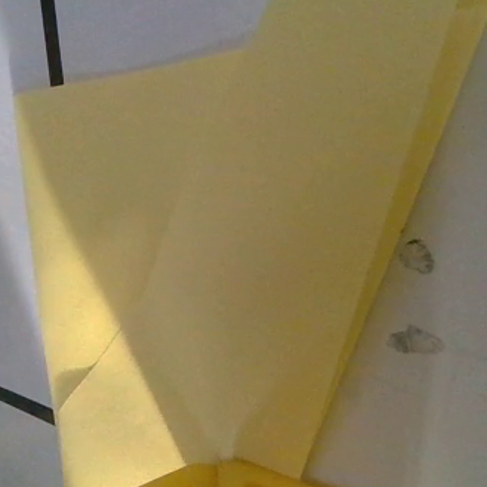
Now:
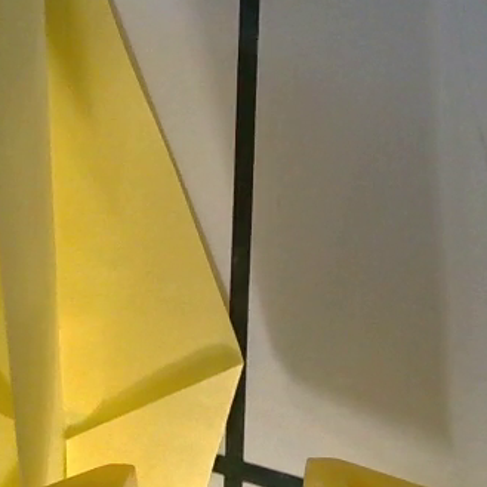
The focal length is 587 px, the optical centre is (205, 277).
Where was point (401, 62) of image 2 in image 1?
[165, 27]
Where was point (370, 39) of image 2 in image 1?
[138, 3]
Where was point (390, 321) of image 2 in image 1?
[190, 302]
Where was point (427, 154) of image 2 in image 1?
[196, 127]
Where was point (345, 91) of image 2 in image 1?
[126, 62]
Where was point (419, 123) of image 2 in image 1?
[187, 93]
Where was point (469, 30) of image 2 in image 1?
out of view
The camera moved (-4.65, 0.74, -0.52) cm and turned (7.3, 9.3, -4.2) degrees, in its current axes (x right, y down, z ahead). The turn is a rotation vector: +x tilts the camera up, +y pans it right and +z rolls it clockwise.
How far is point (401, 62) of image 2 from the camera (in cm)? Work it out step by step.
Same point in image 1: (165, 27)
Lens distortion: small
Corrected for the turn = (165, 27) rotated by (-7.3, -9.3, 4.2) degrees = (87, 101)
Parallax in x = 87 − 401 = -314 px
Pixels from centre = 87 − 205 = -118 px
Depth = (focal length × move right − pixels from centre × move ahead) / parallax = (587 × (-4.65) − (-118) × (-0.52)) / (-314) = (-2729.55 − 61.36) / (-314) = -2790.91 / (-314) = 8.9 cm
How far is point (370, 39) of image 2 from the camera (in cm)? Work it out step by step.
Same point in image 1: (138, 3)
Lens distortion: small
Corrected for the turn = (138, 3) rotated by (-7.3, -9.3, 4.2) degrees = (62, 76)
Parallax in x = 62 − 370 = -308 px
Pixels from centre = 62 − 205 = -143 px
Depth = (focal length × move right − pixels from centre × move ahead) / parallax = (587 × (-4.65) − (-143) × (-0.52)) / (-308) = (-2729.55 − 74.36) / (-308) = -2803.91 / (-308) = 9.1 cm
